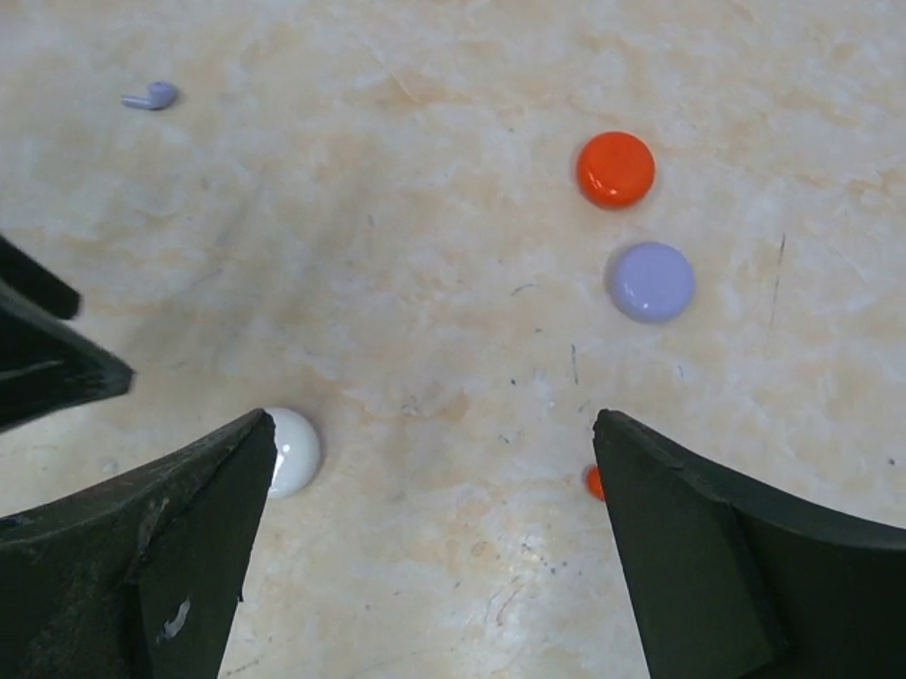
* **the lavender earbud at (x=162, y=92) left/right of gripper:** Left
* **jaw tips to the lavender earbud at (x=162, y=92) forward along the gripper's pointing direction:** 26.3 centimetres
